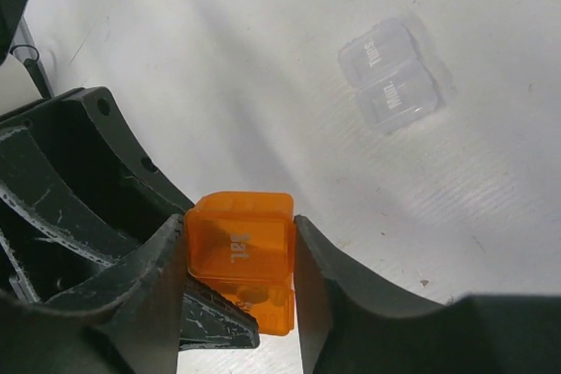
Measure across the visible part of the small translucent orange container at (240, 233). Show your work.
True size ~ 4.4 cm
Opposite edges: (240, 192), (240, 307)
Apparent size = 307 - 192 = 115 px
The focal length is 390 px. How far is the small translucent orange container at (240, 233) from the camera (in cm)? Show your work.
Depth = focal length * true size / apparent size = 390 * 4.4 / 115 = 14.9 cm
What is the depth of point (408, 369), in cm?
4.5
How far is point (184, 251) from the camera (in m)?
0.11
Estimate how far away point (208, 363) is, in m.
0.31
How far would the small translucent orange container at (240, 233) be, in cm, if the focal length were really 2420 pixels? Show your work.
Depth = focal length * true size / apparent size = 2420 * 4.4 / 115 = 92.6 cm
